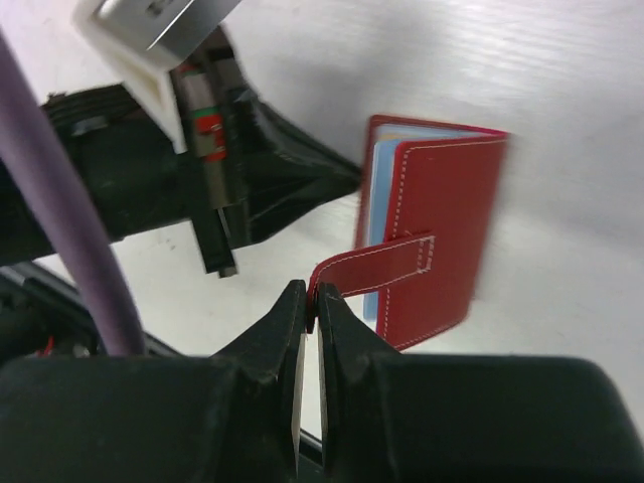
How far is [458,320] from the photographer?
23.4 cm

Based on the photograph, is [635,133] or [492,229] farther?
[492,229]

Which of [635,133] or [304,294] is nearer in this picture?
[304,294]

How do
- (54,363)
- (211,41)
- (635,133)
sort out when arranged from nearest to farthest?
(54,363), (211,41), (635,133)

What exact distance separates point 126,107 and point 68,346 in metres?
0.434

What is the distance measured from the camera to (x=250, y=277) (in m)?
0.320

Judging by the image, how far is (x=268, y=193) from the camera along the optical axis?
0.206 m

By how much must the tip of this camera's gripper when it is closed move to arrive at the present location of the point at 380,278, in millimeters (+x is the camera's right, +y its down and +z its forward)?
(30, -2, 25)

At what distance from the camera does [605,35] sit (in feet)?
0.580

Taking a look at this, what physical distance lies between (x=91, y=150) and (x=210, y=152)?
0.160ft

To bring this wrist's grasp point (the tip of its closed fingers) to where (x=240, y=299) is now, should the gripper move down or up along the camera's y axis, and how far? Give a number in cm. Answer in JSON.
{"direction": "down", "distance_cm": 3.1}

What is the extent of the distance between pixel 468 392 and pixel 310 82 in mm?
243

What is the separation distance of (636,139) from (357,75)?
5.66 inches

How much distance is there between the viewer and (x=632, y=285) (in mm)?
202

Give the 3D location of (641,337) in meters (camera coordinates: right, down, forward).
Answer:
(0.170, 0.052, 0.207)

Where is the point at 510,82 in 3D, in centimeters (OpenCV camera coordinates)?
(9.7, -8.0, 19.9)

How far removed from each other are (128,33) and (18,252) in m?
0.102

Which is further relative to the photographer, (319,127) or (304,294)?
(319,127)

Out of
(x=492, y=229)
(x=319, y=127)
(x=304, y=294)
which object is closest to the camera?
(x=304, y=294)

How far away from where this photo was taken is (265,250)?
30.4cm

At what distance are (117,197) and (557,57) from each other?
0.209 metres

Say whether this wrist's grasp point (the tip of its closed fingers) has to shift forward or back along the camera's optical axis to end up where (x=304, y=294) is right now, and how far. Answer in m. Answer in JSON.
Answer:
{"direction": "back", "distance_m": 0.019}

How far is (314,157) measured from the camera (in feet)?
0.670

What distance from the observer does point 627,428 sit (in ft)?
0.099

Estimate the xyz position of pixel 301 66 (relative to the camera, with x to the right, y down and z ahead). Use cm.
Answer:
(-1.2, -10.8, 24.6)

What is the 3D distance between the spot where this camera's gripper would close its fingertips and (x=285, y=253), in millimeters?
150

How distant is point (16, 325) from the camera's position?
1.512 ft
